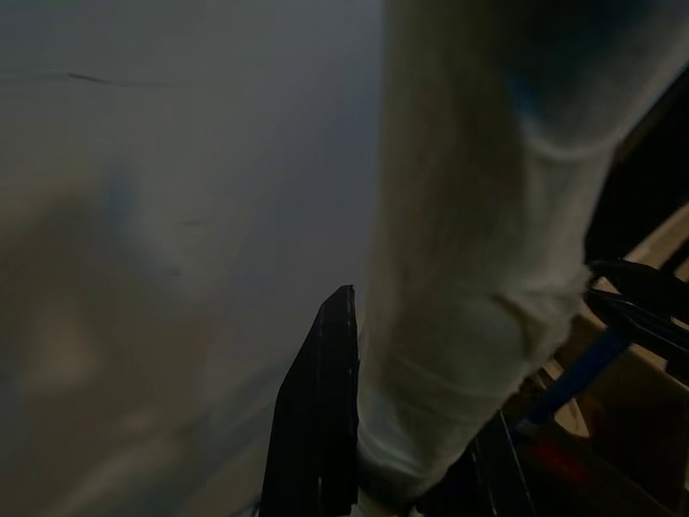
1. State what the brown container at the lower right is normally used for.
It is normally used for holding or storing things.
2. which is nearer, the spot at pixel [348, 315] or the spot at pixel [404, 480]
Between the spot at pixel [348, 315] and the spot at pixel [404, 480], the one that comes first in depth is the spot at pixel [404, 480].
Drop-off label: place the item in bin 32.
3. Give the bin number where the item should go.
The item should go in bin 32.
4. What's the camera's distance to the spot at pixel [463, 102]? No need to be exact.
The camera sees the spot at pixel [463, 102] at a depth of 2 inches.
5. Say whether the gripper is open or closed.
Closed around something
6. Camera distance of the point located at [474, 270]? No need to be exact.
The distance from the camera to the point located at [474, 270] is 2 inches.
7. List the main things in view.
Black gripper fingers, long pale item, shiny grey surface, box with items
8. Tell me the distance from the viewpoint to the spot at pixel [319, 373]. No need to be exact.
The camera is separated from the spot at pixel [319, 373] by 3 inches.
